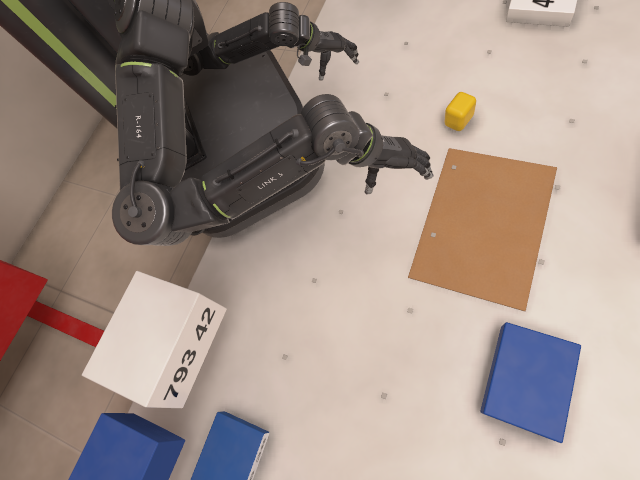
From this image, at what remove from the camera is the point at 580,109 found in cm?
113.2

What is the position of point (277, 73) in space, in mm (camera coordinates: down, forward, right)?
(-433, 1078, -111)

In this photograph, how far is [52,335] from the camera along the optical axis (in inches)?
49.14

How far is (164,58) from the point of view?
1.994 ft

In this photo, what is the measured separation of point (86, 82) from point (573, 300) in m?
1.124

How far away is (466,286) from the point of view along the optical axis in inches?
39.90

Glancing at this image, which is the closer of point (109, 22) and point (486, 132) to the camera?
point (109, 22)

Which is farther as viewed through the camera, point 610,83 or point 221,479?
point 610,83

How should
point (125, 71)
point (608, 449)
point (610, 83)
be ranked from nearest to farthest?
1. point (125, 71)
2. point (608, 449)
3. point (610, 83)

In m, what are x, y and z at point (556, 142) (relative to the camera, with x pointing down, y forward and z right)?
(-0.261, 1.110, 0.634)

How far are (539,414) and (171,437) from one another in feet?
2.401

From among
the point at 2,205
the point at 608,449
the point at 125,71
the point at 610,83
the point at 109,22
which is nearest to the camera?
the point at 125,71

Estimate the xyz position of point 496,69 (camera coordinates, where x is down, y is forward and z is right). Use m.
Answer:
(-0.510, 1.241, 0.528)

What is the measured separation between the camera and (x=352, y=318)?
104.9cm

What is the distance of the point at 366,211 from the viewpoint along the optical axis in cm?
115.5

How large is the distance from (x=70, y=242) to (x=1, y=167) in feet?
0.974

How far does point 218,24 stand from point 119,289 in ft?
3.555

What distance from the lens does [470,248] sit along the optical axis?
1.047 meters

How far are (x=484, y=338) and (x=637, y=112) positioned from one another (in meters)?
0.737

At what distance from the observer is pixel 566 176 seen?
1069 millimetres

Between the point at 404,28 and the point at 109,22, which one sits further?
the point at 404,28

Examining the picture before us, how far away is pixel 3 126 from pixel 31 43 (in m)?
0.746

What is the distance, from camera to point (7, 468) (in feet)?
3.670
